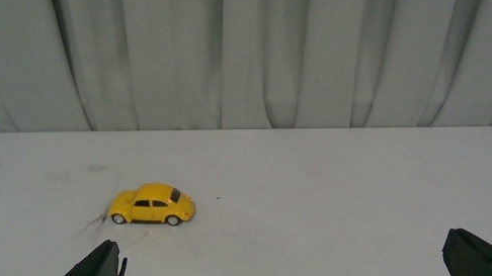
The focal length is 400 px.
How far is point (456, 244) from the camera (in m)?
0.097
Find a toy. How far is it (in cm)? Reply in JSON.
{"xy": [157, 202], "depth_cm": 46.9}
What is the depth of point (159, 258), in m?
0.451
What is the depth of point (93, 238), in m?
0.479
